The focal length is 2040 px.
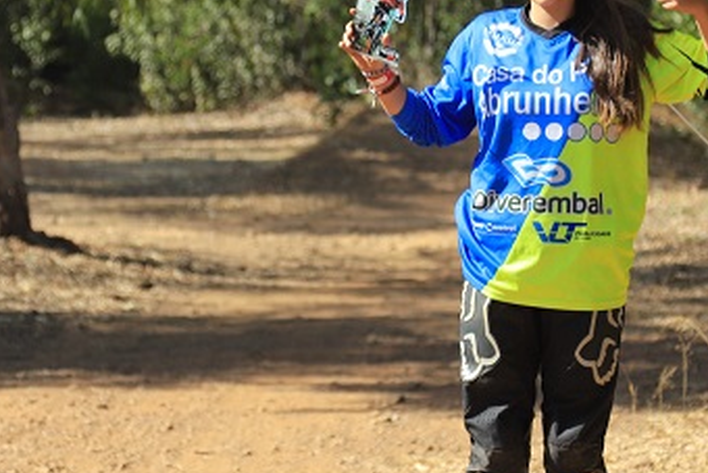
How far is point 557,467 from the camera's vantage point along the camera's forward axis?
4894 millimetres

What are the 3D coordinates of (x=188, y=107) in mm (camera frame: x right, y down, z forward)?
(-2958, -2307, 36335)

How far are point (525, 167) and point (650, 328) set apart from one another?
31.4 ft

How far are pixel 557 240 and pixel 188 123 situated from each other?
94.1 ft

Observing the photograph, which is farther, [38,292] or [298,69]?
[298,69]

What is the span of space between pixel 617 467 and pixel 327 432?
180 centimetres

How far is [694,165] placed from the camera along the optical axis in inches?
1004

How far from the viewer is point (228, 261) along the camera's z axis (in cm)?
1846

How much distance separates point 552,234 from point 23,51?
32903 mm

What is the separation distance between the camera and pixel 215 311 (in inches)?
604

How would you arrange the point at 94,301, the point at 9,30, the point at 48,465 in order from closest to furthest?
the point at 48,465, the point at 94,301, the point at 9,30

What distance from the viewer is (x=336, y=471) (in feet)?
30.9

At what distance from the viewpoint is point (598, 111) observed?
15.8ft

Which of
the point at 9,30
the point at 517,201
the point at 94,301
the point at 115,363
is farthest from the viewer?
the point at 9,30

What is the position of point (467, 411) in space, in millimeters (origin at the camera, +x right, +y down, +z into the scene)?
(277, 427, 5004)

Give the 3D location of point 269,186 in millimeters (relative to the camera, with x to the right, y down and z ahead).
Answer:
(-991, -587, 23930)

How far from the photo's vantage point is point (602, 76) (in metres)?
4.82

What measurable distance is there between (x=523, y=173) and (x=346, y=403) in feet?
21.7

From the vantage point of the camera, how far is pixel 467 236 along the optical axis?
16.2 feet

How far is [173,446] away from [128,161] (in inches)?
695

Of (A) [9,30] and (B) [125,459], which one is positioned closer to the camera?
(B) [125,459]

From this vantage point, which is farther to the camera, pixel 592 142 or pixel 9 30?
pixel 9 30

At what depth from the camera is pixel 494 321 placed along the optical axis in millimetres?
4855
